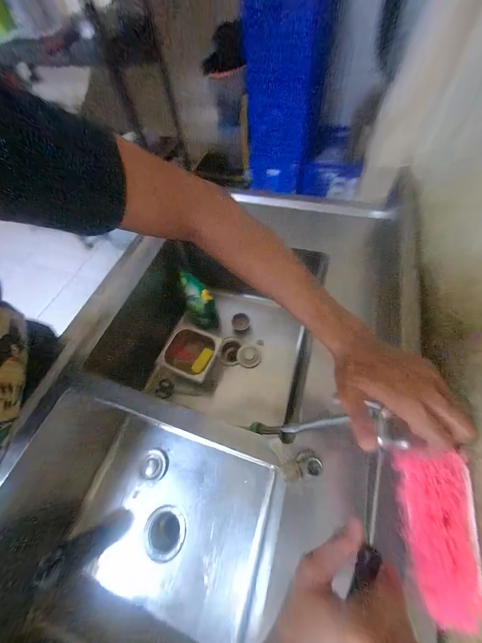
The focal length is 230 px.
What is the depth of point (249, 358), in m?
0.802
